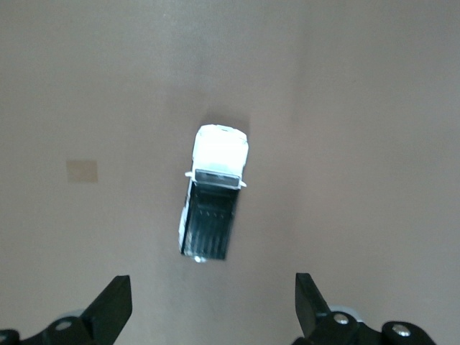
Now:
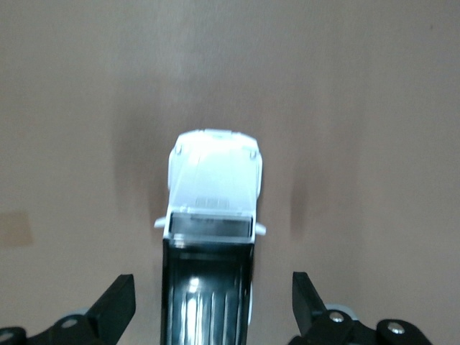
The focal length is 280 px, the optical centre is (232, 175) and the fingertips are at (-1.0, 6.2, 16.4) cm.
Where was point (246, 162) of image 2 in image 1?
[240, 146]
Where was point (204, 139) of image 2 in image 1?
[216, 130]
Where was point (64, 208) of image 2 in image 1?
[121, 161]
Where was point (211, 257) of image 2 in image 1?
[217, 194]
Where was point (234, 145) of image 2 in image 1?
[234, 136]
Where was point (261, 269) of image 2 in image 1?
[241, 204]
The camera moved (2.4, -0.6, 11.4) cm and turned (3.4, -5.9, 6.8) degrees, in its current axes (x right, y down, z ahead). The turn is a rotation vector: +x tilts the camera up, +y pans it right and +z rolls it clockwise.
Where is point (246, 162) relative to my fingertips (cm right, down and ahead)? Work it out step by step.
In image 1: (240, 146)
Lens distortion: small
With the camera's turn undone = (240, 146) rotated by (-3.4, 5.9, -6.8) degrees = (266, 160)
Disparity in x = 266 − 246 = 20 px
Pixels from centre = 266 − 232 = 34 px
Depth = (focal length × move right − pixels from centre × move ahead) / disparity = (280 × 2.4 − 34 × 11.4) / 20 = (672 − 387.6) / 20 = 284.4 / 20 = 14.2 cm
Right of the camera = (x − centre x) × depth / focal length = (246 − 232) × 14.2 / 280 = 0.7 cm
Down from the camera = (y − centre y) × depth / focal length = (162 − 175) × 14.2 / 280 = -0.7 cm
From the fingertips = (right, down, depth) − fingertips = (0.7, -0.7, 14.2) − (-1.0, 6.2, 16.4) = (1.7, -6.9, -2.2) cm
Would the fingertips close on that exact spot? no
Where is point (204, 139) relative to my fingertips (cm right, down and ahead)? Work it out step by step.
In image 1: (216, 130)
Lens distortion: small
With the camera's turn undone = (216, 130) rotated by (-3.4, 5.9, -6.8) degrees = (241, 147)
Disparity in x = 241 − 204 = 37 px
Pixels from centre = 241 − 232 = 9 px
Depth = (focal length × move right − pixels from centre × move ahead) / disparity = (280 × 2.4 − 9 × 11.4) / 37 = (672 − 102.6) / 37 = 569.4 / 37 = 15.4 cm
Right of the camera = (x − centre x) × depth / focal length = (204 − 232) × 15.4 / 280 = -1.5 cm
Down from the camera = (y − centre y) × depth / focal length = (139 − 175) × 15.4 / 280 = -2.0 cm
From the fingertips = (right, down, depth) − fingertips = (-1.5, -2.0, 15.4) − (-1.0, 6.2, 16.4) = (-0.5, -8.2, -1.0) cm
Would the fingertips close on that exact spot? no
